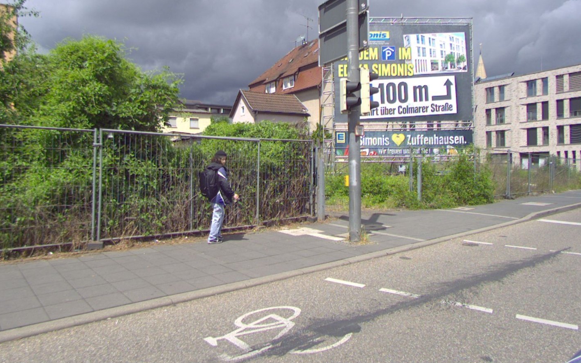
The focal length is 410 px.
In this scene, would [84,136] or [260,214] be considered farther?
[260,214]

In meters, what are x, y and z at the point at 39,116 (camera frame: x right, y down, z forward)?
(-4.78, -1.19, 7.30)

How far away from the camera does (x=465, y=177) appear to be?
50.1ft

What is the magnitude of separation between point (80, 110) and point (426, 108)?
1444cm

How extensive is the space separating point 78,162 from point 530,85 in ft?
222

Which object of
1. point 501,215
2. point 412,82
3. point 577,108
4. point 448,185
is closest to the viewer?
point 501,215

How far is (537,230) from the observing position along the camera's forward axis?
9.93 metres

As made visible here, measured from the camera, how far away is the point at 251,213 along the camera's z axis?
8958mm

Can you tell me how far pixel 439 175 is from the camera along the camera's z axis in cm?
1785

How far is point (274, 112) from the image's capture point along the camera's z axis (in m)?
29.0

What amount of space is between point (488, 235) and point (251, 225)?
4.95 m

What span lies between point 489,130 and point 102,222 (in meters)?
69.2

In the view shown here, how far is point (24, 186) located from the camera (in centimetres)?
584

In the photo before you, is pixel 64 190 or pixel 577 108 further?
pixel 577 108

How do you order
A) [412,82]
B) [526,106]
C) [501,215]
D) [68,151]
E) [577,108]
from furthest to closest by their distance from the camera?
1. [526,106]
2. [577,108]
3. [412,82]
4. [501,215]
5. [68,151]

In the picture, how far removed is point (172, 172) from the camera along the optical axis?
7668 mm

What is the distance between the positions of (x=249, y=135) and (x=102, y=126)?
3.93m

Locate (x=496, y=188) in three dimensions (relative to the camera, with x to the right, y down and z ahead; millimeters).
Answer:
(7895, 223, 16735)

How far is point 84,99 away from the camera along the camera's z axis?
22.9 ft

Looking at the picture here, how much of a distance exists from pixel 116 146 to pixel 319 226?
4.66m

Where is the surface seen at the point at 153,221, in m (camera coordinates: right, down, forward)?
(-2.55, 0.72, 7.38)

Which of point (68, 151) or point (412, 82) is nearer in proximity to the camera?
point (68, 151)

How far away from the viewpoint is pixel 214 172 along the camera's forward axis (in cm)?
718
